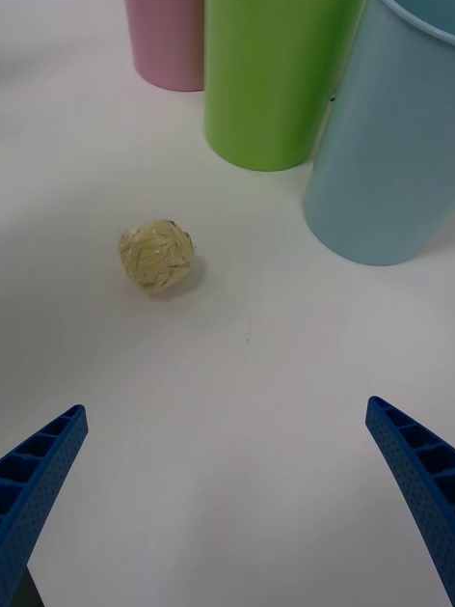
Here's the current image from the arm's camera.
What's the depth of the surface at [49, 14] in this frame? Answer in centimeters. Around 60.3cm
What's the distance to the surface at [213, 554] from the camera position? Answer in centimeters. Around 27.5cm
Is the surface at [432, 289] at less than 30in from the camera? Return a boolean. True
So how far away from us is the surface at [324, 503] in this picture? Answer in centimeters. Around 29.7cm
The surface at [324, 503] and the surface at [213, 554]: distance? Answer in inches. Around 3.7in
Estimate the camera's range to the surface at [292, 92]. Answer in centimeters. Around 38.6cm
